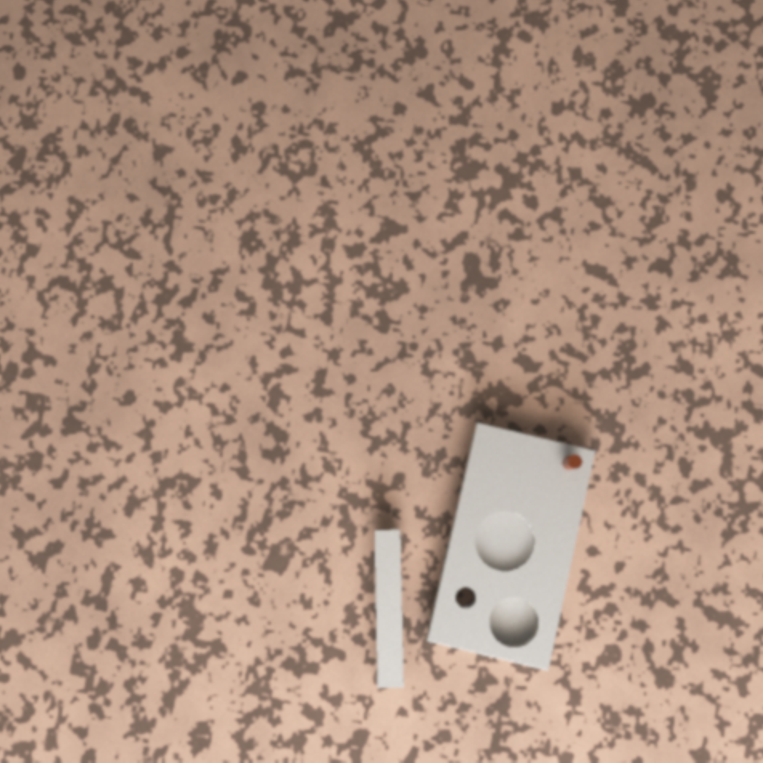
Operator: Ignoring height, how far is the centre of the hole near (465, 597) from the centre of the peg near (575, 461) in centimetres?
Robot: 9
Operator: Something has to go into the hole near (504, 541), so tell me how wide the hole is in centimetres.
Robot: 3
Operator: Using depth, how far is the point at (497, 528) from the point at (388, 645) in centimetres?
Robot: 9
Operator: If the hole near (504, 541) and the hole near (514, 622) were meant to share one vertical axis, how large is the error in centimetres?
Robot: 4
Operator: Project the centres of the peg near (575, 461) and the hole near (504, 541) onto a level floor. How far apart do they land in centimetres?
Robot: 6
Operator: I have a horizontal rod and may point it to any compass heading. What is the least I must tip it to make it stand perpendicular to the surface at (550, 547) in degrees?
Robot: 90
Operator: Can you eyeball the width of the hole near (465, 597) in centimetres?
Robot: 1
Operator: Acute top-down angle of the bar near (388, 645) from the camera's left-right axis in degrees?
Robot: 89
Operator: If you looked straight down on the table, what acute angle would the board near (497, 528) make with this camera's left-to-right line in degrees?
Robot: 76
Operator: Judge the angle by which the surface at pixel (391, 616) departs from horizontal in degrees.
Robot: 0
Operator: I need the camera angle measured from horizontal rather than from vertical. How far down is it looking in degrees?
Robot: 83
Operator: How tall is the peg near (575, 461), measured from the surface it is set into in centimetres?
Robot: 2
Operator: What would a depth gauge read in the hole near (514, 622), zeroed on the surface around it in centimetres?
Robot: 1
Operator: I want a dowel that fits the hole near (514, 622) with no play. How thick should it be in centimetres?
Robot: 3
